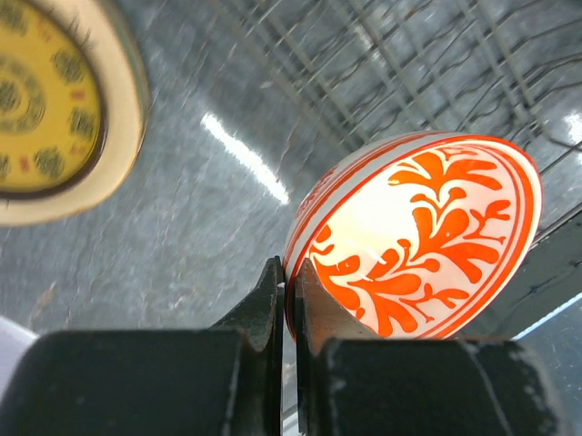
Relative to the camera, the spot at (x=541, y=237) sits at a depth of 41.7 cm.
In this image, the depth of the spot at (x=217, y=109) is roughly 30.4 cm.
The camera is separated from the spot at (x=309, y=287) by 10.7 cm.
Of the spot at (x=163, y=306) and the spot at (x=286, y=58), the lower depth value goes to the spot at (x=286, y=58).
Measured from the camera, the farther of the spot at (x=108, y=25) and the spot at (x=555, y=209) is the spot at (x=555, y=209).
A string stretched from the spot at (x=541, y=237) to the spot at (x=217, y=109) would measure 39.2 cm.
